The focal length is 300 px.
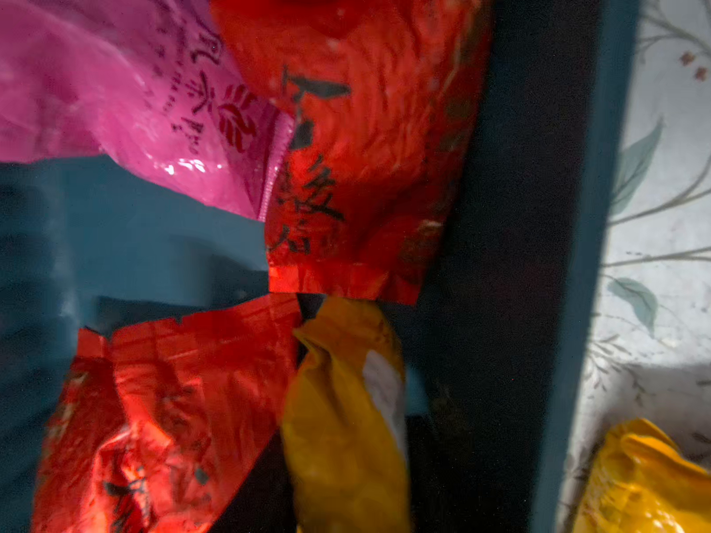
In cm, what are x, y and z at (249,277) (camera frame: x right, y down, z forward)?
(-4.0, 0.4, 11.3)

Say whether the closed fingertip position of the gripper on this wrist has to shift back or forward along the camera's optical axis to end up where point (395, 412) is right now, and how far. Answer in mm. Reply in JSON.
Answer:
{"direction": "back", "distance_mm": 25}

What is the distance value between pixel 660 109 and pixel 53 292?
223 millimetres

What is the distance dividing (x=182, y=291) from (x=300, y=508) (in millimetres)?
84

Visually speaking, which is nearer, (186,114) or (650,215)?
(186,114)

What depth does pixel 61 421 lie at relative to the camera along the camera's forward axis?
9.6 cm

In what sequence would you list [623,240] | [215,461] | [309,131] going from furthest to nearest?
[623,240], [215,461], [309,131]

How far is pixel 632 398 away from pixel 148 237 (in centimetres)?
19.9

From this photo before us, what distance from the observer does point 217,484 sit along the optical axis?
0.284 ft

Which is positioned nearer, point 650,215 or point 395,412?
point 395,412

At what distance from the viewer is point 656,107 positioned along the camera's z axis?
9.9 centimetres

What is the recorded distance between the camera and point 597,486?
11.5cm

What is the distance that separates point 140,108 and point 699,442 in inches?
8.80

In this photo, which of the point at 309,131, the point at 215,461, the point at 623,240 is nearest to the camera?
the point at 309,131

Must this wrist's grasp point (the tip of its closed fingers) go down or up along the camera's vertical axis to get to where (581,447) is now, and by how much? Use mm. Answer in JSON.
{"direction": "down", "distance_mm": 22}

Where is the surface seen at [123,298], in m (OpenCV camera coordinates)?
(-0.090, 0.011, 0.117)

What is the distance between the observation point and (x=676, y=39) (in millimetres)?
94

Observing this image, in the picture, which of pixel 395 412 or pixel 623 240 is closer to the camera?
pixel 395 412

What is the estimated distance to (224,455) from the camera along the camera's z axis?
88 millimetres

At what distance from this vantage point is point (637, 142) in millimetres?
101

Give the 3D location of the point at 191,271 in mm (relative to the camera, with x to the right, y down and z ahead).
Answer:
(-62, 1, 113)

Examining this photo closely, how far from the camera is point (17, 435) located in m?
0.101

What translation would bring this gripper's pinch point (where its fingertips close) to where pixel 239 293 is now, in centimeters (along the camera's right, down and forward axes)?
(-4.5, -4.0, 1.8)

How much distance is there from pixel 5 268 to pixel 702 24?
238mm

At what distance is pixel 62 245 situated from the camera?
0.370 ft

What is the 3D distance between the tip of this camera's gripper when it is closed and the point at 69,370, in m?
0.101

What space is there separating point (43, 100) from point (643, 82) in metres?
0.169
